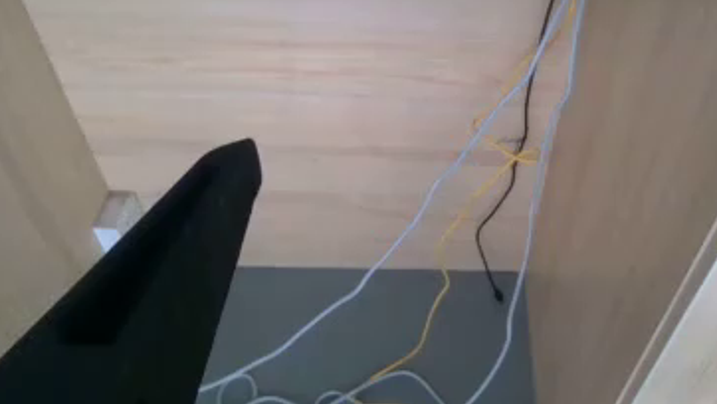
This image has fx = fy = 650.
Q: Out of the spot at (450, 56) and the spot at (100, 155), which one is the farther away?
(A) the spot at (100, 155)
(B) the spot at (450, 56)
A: A
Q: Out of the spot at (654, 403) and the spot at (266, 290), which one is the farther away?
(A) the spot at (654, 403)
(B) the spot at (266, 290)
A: B
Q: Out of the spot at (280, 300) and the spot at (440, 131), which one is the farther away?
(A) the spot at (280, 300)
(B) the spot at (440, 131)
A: A
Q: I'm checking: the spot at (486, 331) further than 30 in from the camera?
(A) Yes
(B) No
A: A
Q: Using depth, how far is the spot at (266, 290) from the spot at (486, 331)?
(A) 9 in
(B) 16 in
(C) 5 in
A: B
